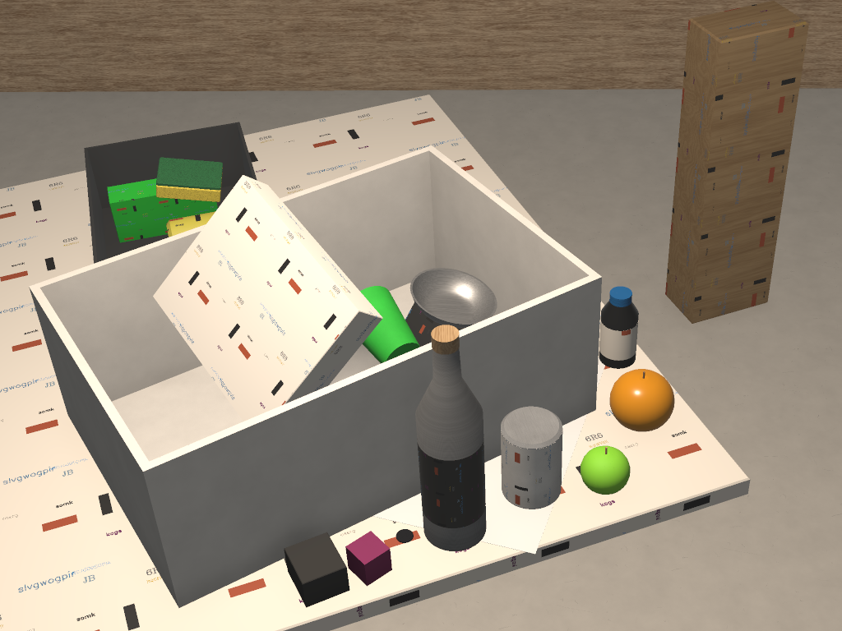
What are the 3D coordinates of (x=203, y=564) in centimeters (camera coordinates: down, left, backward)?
(28.4, 24.8, -141.0)

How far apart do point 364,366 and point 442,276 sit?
16.1 centimetres

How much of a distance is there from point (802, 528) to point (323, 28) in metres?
2.220

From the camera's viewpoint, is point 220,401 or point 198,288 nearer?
point 198,288

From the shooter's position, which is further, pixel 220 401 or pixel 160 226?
pixel 160 226

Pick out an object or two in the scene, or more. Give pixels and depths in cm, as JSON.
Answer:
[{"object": "bottle", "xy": [451, 451], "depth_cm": 137.1}]

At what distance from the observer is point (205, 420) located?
1.675 metres

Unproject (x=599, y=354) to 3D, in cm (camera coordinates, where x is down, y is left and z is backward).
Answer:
(5.5, -25.0, -173.2)

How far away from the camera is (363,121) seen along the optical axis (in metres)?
2.324

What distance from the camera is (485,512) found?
1476 mm

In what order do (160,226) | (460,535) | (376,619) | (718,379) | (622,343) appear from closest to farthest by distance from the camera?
(460,535) → (622,343) → (160,226) → (376,619) → (718,379)

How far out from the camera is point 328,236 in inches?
69.68

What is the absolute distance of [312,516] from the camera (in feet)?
4.807

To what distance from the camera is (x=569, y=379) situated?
5.220 feet

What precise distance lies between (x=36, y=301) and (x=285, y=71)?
253.7cm

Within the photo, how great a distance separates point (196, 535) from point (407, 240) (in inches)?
25.09

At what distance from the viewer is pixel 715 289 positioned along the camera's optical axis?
2905 millimetres

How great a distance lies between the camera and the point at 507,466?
1490 millimetres
